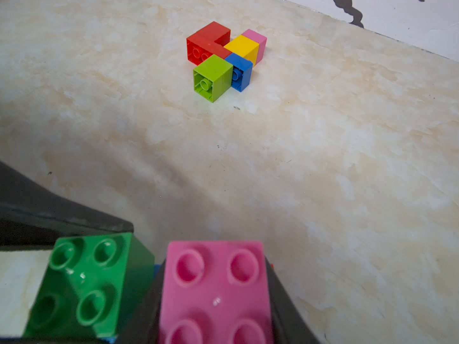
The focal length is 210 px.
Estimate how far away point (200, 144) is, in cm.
23.4
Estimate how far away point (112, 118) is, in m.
0.249
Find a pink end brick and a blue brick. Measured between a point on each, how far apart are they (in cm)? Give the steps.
Pink end brick: pixel (216, 300), depth ≈ 6.2 cm
Blue brick: pixel (243, 66), depth ≈ 26.0 cm
Gap in the image plane ≈ 13.6 cm
Depth gap = 26.0 - 6.2 = 19.8 cm
Straight-line distance = sqrt(gap in the image plane^2 + depth gap^2) = sqrt(13.6^2 + 19.8^2) = 24.0 cm
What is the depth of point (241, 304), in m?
0.061
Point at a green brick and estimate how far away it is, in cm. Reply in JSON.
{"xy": [99, 273], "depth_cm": 7.9}
